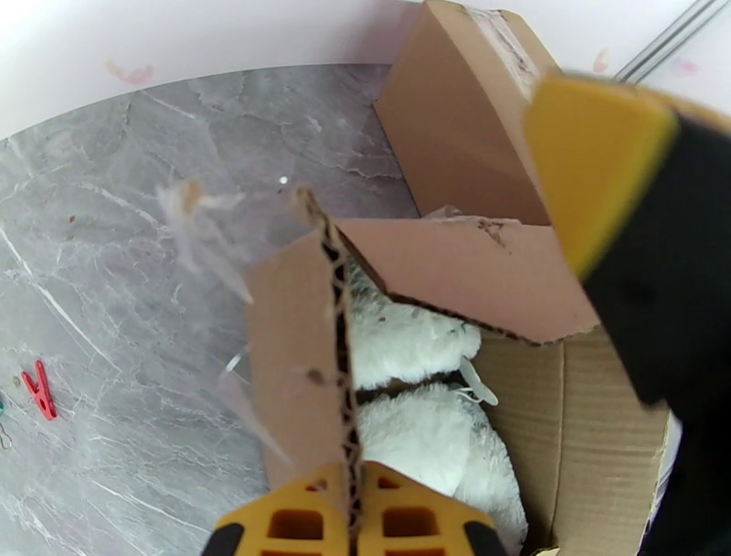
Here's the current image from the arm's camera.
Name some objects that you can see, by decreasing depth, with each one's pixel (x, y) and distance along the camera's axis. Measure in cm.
closed cardboard box: [450, 107]; 29.0 cm
red clothespin: [41, 393]; 24.5 cm

